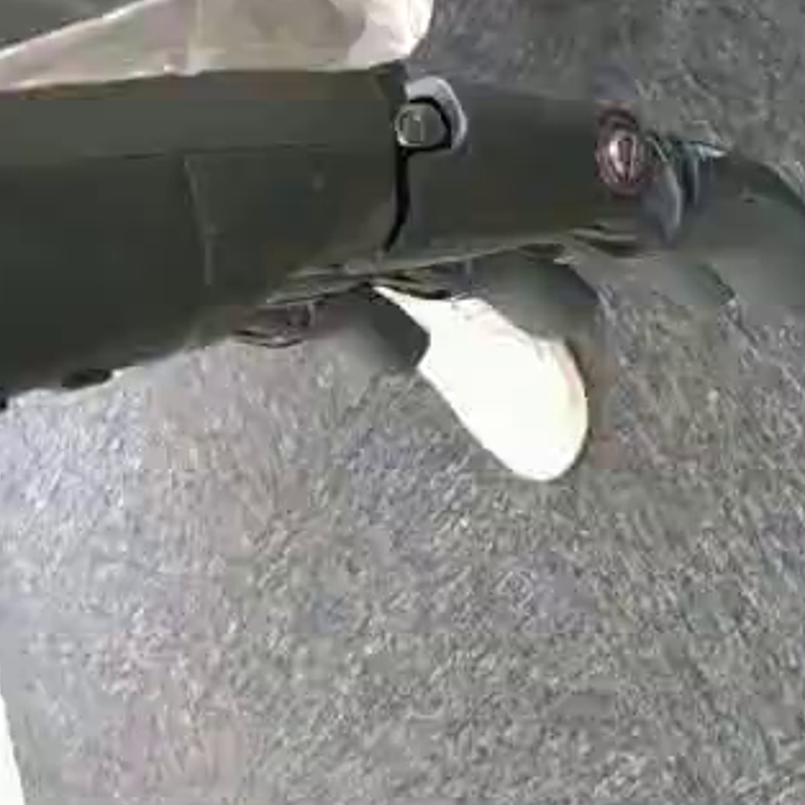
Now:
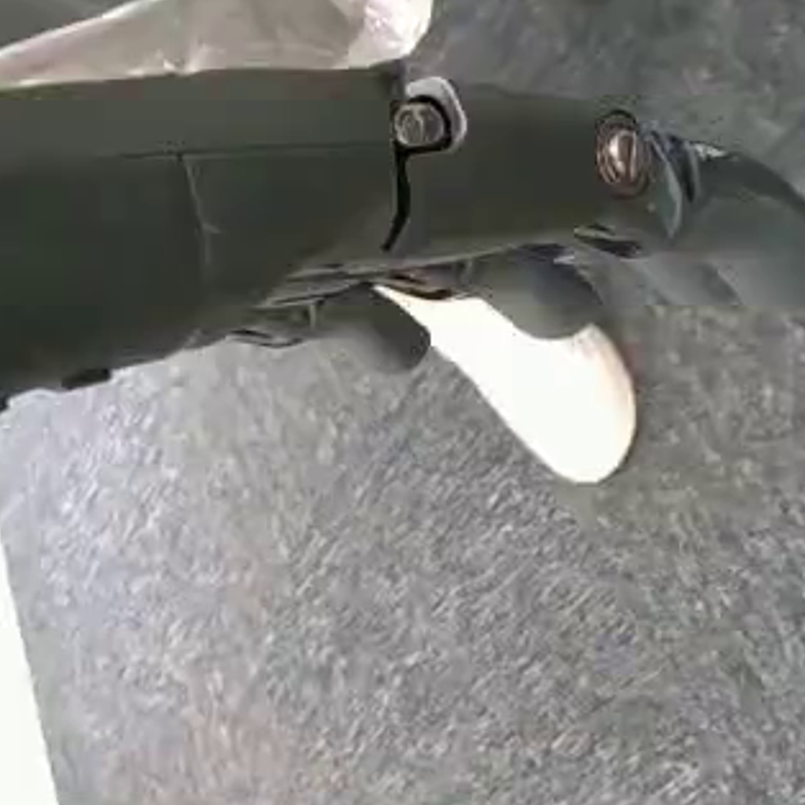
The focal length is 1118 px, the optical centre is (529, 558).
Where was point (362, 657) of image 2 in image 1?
[322, 646]
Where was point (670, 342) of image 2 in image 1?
[620, 347]
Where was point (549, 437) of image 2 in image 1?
[503, 436]
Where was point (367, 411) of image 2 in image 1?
[328, 406]
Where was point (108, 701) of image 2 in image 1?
[73, 687]
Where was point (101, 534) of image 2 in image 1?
[65, 522]
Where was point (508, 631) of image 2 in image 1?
[464, 624]
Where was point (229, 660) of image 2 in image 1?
[192, 647]
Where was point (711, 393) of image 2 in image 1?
[658, 397]
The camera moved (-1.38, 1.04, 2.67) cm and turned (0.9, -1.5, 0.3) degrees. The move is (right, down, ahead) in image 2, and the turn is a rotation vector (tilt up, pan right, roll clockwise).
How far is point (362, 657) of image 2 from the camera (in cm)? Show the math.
In image 1: (322, 646)
Lens distortion: small
Corrected for the turn = (322, 646) rotated by (-0.9, 1.5, -0.3) degrees = (352, 664)
Shift in x = 352 − 362 = -10 px
Pixels from centre = 352 − 529 = -177 px
Depth = (focal length × move right − pixels from centre × move ahead) ÷ shift = (1118 × (-1.38) − (-177) × 2.67) ÷ (-10) = (-1542.84 − (-472.59)) ÷ (-10) = -1070.25 ÷ (-10) = 107.0 cm
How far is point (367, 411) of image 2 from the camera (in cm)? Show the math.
In image 1: (328, 406)
Lens distortion: small
Corrected for the turn = (328, 406) rotated by (-0.9, 1.5, -0.3) degrees = (358, 425)
Shift in y = 425 − 411 = 14 px
Pixels from centre = 425 − 558 = -133 px
Depth = (focal length × move down − pixels from centre × move ahead) ÷ shift = (1118 × 1.04 − (-133) × 2.67) ÷ 14 = (1162.72 − (-355.11)) ÷ 14 = 1517.83 ÷ 14 = 108.4 cm
